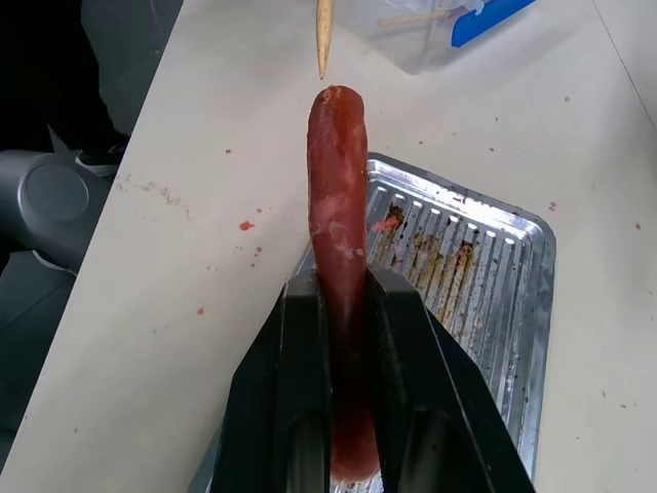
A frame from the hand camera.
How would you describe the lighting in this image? The scene is evenly lit, with some bright reflections on the shiny surfaces.
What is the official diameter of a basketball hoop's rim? The rim of a regulation basketball hoop has an inside diameter of 18 inches, or about 46 centimetres.
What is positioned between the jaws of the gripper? A reddish-brown sausage
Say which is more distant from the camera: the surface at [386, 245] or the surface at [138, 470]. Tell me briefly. The surface at [386, 245].
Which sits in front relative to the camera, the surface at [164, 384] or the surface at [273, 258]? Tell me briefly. The surface at [164, 384] is closest.
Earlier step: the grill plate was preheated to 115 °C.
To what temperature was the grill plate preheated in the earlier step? The grill plate was preheated to 115 °C.
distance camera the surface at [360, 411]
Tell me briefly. The depth is 0.083 meters.
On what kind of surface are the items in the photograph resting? A white tabletop
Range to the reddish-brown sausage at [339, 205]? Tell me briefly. Somewhere near 0.089 meters.
